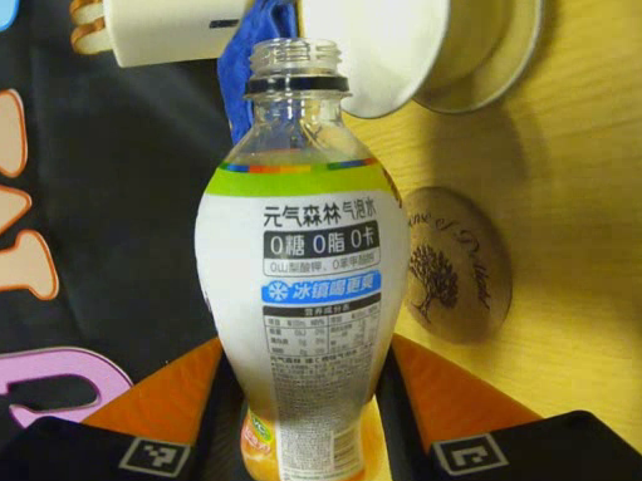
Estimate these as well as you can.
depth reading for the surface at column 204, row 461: 0.076 m
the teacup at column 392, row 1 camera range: 0.107 m
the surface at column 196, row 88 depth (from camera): 0.593 m
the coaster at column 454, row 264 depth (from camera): 0.188 m
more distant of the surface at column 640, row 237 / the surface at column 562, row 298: the surface at column 562, row 298
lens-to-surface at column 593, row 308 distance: 0.125 m
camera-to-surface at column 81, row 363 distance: 0.537 m
